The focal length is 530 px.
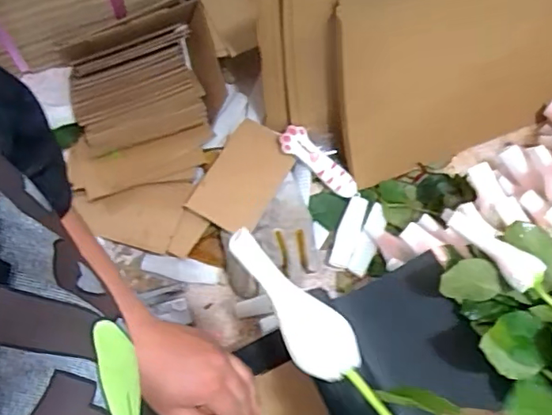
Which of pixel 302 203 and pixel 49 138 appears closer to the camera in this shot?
pixel 49 138

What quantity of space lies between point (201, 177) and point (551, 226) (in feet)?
1.218

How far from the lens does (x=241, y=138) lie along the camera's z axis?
0.638 m

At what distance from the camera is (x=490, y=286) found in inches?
18.93

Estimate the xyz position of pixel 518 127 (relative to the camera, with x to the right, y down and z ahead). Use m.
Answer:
(0.317, -0.104, 0.698)

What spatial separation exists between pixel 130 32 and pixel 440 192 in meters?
0.426

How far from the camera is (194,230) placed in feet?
1.925

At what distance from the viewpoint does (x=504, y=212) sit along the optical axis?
1.660 ft

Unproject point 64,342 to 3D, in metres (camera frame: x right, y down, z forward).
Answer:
(-0.102, 0.065, 0.255)

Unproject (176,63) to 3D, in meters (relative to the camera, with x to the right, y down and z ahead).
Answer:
(-0.121, -0.175, 0.651)

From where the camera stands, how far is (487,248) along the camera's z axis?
0.478 meters

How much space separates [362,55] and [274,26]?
98 mm

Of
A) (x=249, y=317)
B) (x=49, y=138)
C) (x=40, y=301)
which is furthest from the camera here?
(x=249, y=317)

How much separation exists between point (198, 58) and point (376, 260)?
12.88 inches

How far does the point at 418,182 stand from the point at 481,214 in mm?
145

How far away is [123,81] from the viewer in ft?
2.083

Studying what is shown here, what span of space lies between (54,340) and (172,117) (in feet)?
1.367

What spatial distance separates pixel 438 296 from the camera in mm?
517

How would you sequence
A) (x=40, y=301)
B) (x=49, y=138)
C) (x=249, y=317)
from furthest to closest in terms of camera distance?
(x=249, y=317), (x=49, y=138), (x=40, y=301)

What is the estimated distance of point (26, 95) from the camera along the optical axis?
37.5cm

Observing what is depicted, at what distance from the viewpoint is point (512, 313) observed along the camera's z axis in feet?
1.526

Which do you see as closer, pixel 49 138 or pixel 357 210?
pixel 49 138

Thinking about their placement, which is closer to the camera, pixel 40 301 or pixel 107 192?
pixel 40 301
